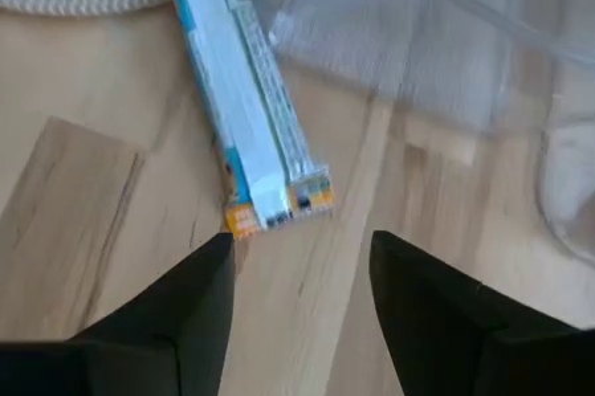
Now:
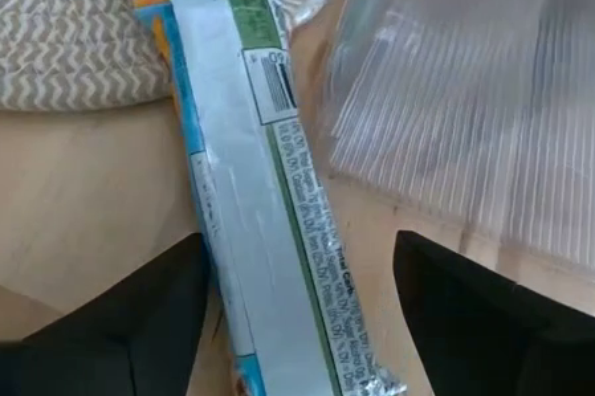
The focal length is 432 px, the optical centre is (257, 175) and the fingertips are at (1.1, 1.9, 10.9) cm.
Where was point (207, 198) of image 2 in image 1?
[200, 59]
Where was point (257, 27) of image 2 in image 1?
out of view
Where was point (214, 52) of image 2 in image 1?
out of view
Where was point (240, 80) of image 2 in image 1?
out of view
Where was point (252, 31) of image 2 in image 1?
out of view
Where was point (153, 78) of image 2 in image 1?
out of view
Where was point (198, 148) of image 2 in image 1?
[190, 26]
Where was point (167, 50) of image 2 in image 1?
out of view
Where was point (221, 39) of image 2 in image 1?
out of view
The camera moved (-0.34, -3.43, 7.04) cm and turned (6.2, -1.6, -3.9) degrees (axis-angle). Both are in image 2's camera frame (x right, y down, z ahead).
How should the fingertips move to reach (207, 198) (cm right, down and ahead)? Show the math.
In image 1: (200, 59)
Lens distortion: small
Without the rotation = (200, 59) rotated by (-6.2, 1.6, 3.9) degrees = (220, 105)
Shift in y = 105 - 198 = -93 px
Pixels from centre = 105 - 175 = -70 px
Depth = (focal length * move down - pixels from centre * move ahead) / shift = (432 * (-3.43) - (-70) * 7.04) / (-93) = (-1481.76 - (-492.8)) / (-93) = -988.96 / (-93) = 10.6 cm
Right of the camera = (x - centre x) * depth / focal length = (207 - 257) * 10.6 / 432 = -1.2 cm
Down from the camera = (y - centre y) * depth / focal length = (198 - 175) * 10.6 / 432 = 0.6 cm
Offset = (right, down, depth) - fingertips = (-1.2, 0.6, 10.6) - (1.1, 1.9, 10.9) = (-2.3, -1.3, -0.3) cm
Would closing now pinch that exact spot? maybe
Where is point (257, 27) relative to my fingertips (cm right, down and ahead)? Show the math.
In image 1: out of view, so can't triangulate
Estimated depth: about 11.3 cm
Right of the camera = (x - centre x) * depth / focal length = (257 - 257) * 11.3 / 432 = 0.0 cm
Down from the camera = (y - centre y) * depth / focal length = (27 - 175) * 11.3 / 432 = -3.9 cm
Offset = (right, down, depth) - fingertips = (0.0, -3.9, 11.3) - (1.1, 1.9, 10.9) = (-1.1, -5.8, 0.4) cm
Would closing now pinch that exact spot? no
